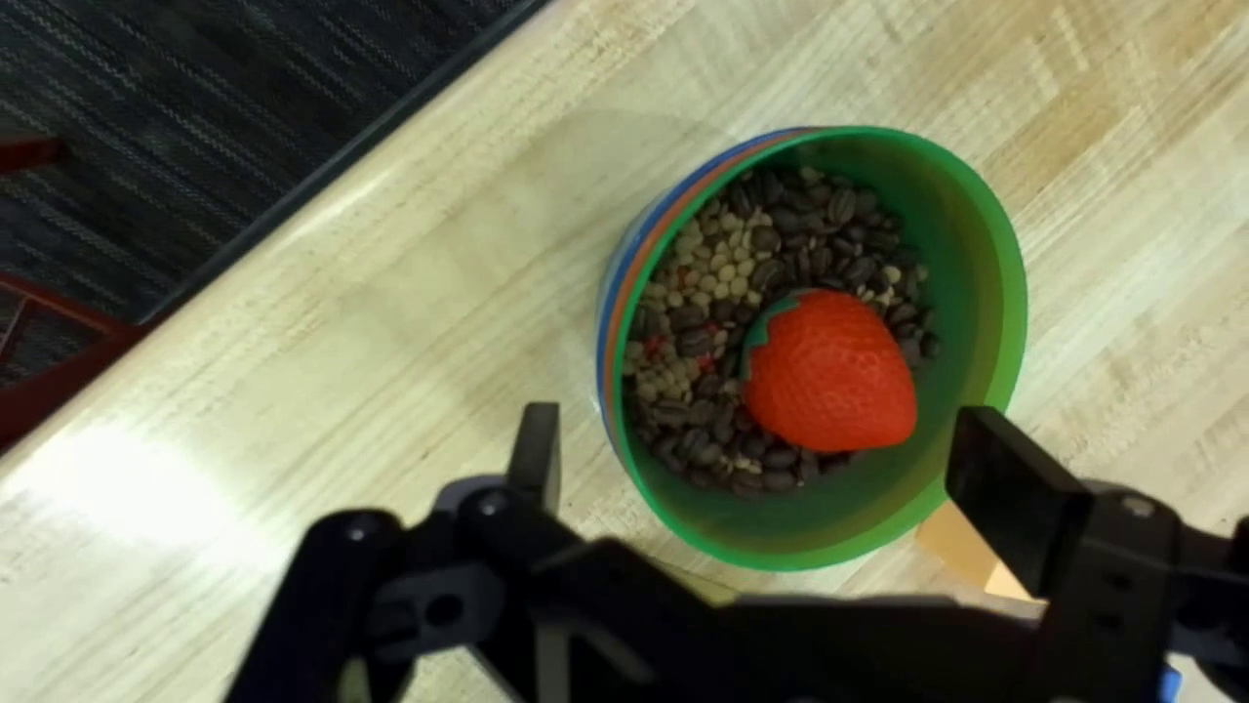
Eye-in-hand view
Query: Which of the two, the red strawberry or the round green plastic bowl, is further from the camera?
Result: the round green plastic bowl
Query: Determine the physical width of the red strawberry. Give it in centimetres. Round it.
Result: 4cm
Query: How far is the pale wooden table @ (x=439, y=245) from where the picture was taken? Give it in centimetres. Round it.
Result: 21cm
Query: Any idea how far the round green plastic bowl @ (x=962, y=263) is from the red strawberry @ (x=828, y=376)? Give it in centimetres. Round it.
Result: 7cm
